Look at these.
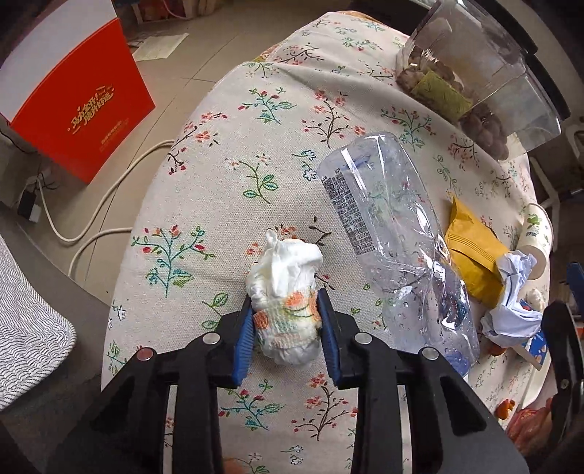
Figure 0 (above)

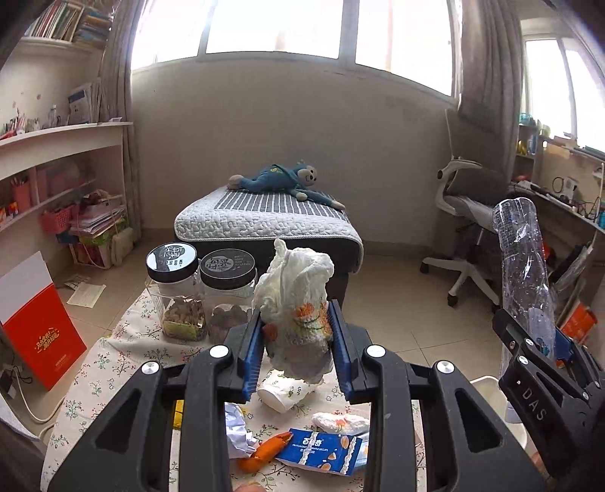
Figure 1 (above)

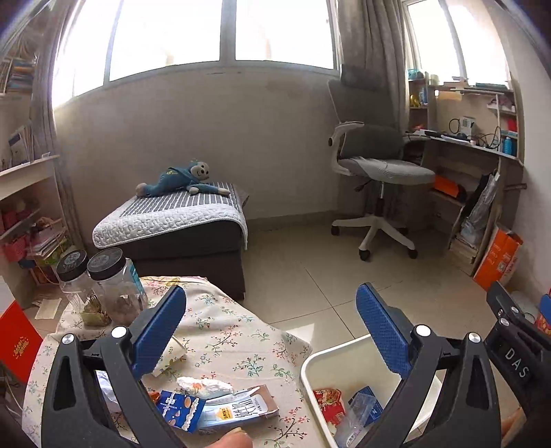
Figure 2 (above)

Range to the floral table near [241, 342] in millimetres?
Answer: 356mm.
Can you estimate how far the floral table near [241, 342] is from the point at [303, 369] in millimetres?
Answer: 128mm.
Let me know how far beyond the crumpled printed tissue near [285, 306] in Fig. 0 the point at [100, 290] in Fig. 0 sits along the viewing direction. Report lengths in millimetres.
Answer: 239mm.
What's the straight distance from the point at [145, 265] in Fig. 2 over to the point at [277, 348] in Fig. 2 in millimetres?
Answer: 544mm.
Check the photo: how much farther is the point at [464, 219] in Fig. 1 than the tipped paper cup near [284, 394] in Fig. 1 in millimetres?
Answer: 747mm.
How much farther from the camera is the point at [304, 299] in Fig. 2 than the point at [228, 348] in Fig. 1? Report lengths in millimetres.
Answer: 733mm.
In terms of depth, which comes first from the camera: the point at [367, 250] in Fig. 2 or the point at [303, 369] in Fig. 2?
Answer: The point at [303, 369] in Fig. 2.
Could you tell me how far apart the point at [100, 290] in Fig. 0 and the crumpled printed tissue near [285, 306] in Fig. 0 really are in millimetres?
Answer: 453mm.
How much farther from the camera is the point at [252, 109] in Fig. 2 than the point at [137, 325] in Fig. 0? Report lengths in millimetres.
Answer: 975mm.
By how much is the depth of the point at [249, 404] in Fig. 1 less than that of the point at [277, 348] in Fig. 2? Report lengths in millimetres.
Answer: 49mm.
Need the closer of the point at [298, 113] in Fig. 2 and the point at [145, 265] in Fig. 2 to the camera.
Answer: The point at [145, 265] in Fig. 2.
